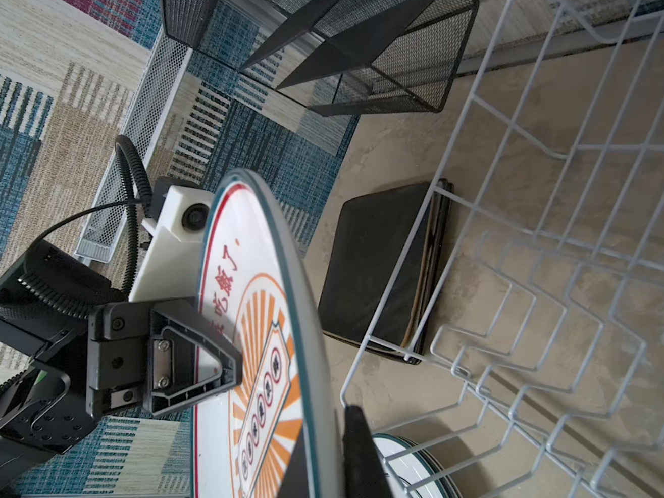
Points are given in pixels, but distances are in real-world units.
- Between point (x=111, y=395) and point (x=471, y=252), how far is it? Tell me briefly.
- As the crow flies, point (x=471, y=252) to point (x=111, y=395) is 35cm.
- What's the camera-distance offset of point (x=471, y=252) beyond point (x=111, y=395)? Use a full sentence.
- Relative to the camera, point (x=471, y=252) is deeper than point (x=111, y=395) by 17cm.
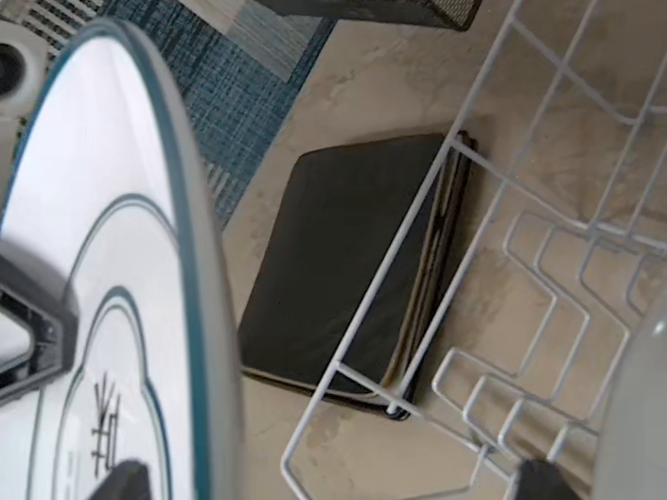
- Between point (x=507, y=356) and point (x=525, y=202), how far is it? Tell me briefly.
- As the crow flies, point (x=525, y=202) to point (x=507, y=356) is 11cm.
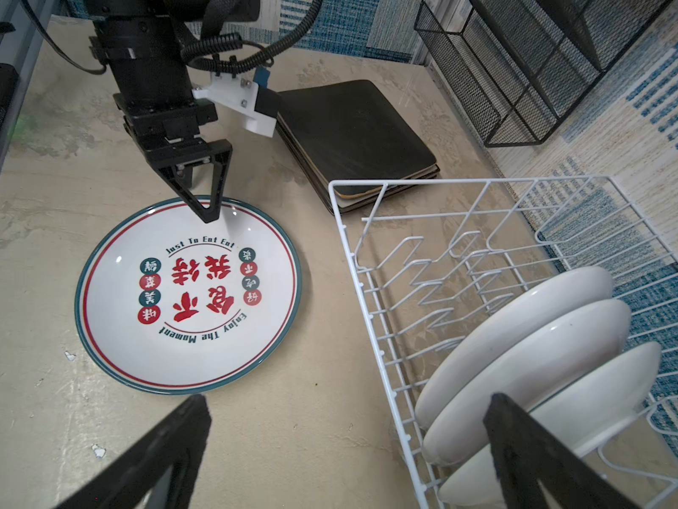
- Between point (x=409, y=153) and point (x=437, y=266), how far is it? Tell me briefly.
- As the crow flies, point (x=437, y=266) to point (x=409, y=153) is 17cm.
